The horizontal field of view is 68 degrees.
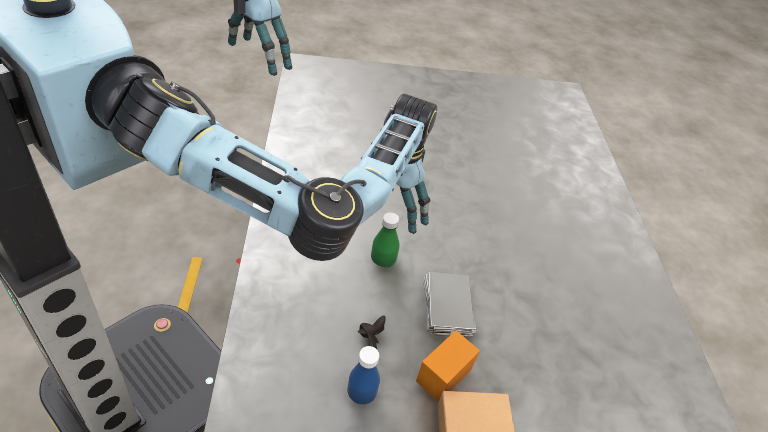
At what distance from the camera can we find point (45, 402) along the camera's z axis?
4.875 ft

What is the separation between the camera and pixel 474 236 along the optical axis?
4.472ft

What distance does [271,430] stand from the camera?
0.977 meters

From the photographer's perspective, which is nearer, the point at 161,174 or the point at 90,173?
the point at 90,173

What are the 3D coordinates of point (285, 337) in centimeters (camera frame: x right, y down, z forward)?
(-19.3, 23.8, 110.7)

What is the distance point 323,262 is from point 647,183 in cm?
220.0

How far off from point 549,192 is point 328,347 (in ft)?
2.483

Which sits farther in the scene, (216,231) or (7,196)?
(216,231)

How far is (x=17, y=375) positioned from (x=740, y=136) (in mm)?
3688

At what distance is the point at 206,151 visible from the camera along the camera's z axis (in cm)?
74.9

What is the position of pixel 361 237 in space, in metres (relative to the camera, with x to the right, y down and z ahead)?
(-0.052, 0.050, 1.316)

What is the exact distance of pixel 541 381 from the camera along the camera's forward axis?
110.9cm

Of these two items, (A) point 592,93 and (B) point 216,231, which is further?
(A) point 592,93

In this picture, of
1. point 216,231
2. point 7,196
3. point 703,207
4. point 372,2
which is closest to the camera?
point 7,196

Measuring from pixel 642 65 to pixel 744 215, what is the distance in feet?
4.547

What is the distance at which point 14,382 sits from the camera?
1.765m

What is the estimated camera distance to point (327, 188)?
772mm

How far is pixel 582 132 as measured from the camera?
172.8cm

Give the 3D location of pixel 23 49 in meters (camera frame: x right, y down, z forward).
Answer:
(-0.478, -0.221, 0.748)

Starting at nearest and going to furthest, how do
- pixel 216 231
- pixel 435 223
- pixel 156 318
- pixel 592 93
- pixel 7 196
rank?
pixel 7 196 → pixel 435 223 → pixel 156 318 → pixel 216 231 → pixel 592 93

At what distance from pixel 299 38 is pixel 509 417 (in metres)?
2.936

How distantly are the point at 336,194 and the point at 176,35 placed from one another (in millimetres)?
2964

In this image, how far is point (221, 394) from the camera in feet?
3.317
